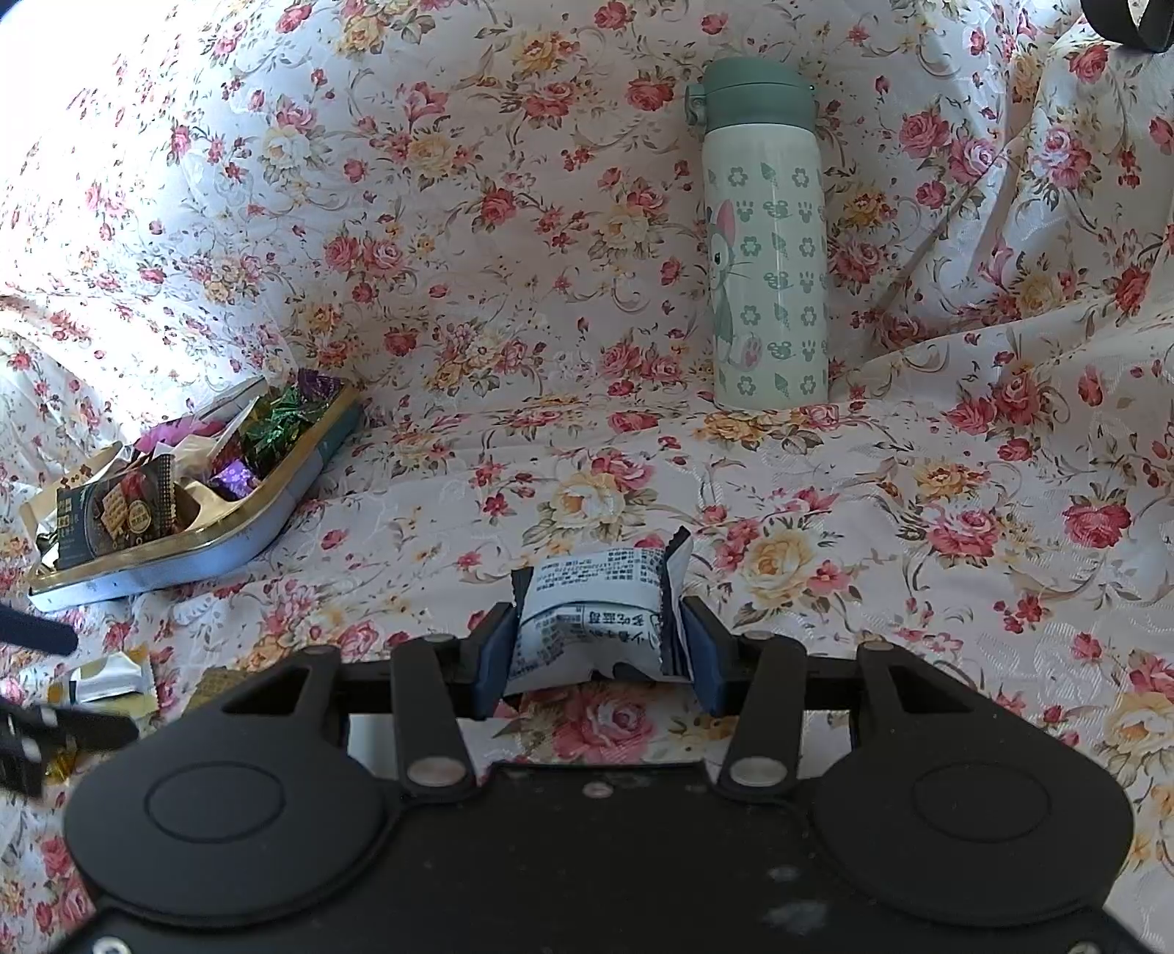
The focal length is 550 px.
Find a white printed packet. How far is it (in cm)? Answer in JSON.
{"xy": [593, 610], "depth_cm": 12.4}
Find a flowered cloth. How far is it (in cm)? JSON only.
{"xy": [442, 203], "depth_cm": 29.2}
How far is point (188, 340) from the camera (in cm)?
36.8
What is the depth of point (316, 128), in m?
0.229
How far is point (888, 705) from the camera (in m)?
0.067
